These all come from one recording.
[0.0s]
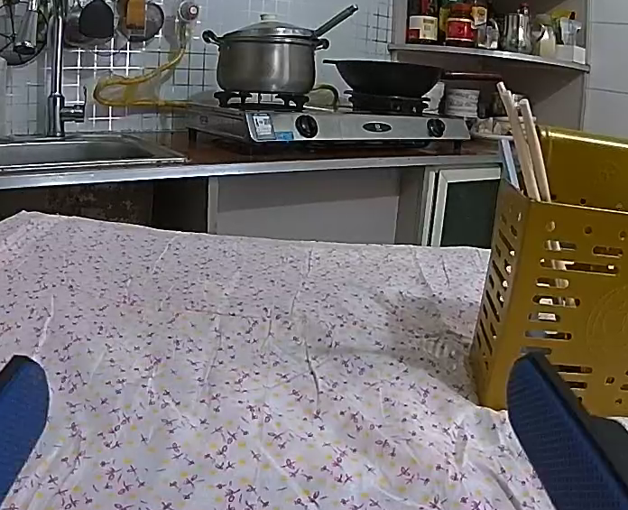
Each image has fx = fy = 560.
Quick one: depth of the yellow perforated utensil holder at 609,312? Around 29.1 centimetres.
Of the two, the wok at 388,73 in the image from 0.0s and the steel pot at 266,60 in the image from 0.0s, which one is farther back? The wok.
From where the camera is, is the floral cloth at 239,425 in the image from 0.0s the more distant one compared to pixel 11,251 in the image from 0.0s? No.
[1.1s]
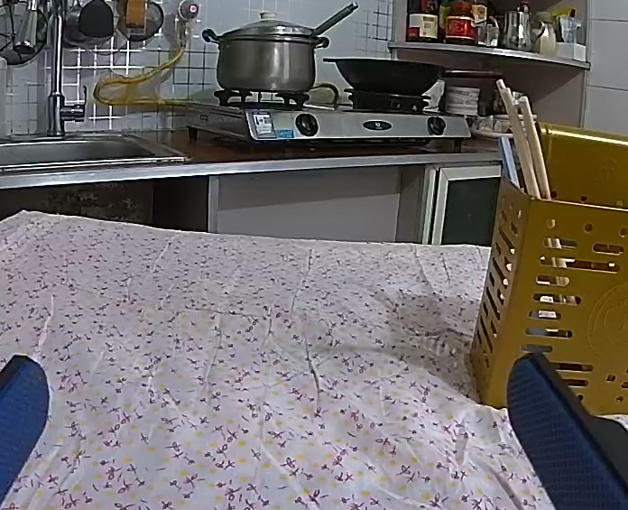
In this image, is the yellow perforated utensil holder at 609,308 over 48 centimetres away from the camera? No.
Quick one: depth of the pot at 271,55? Around 122.8 centimetres.
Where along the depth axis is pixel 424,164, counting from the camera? Around 135.6 centimetres.
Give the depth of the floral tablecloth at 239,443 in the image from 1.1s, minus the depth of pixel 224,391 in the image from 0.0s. -4.5 centimetres.
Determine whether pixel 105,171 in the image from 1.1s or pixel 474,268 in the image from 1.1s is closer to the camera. Pixel 474,268 in the image from 1.1s.
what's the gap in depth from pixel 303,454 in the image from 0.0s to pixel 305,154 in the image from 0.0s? Around 93.1 centimetres.
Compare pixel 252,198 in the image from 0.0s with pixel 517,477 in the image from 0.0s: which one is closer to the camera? Pixel 517,477 in the image from 0.0s.
